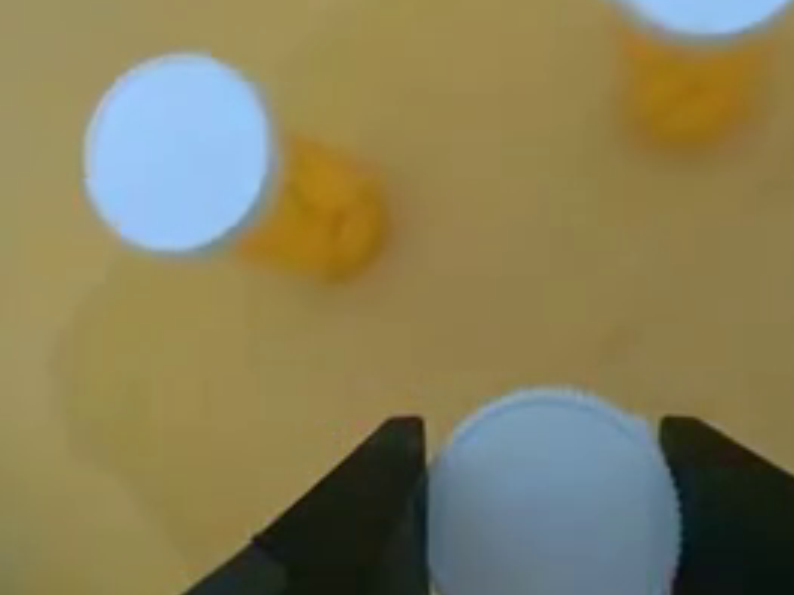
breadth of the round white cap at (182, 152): 1.0 in
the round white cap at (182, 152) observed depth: 4.9 in
